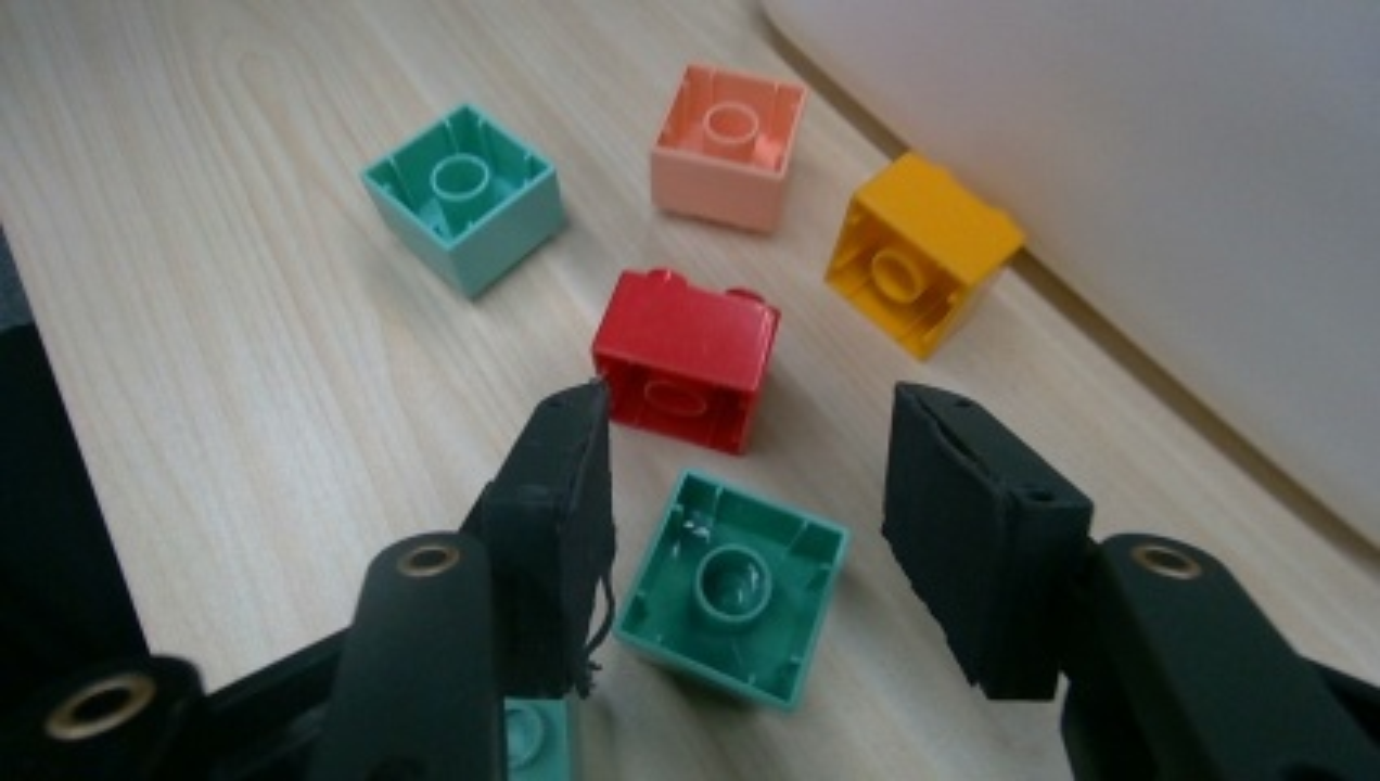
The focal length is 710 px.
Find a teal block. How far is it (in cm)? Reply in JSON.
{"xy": [727, 606], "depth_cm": 12.5}
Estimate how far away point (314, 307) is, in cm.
16.7
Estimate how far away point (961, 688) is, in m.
0.133
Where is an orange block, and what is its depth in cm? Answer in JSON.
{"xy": [925, 242], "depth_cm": 14.1}
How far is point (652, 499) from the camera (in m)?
0.148
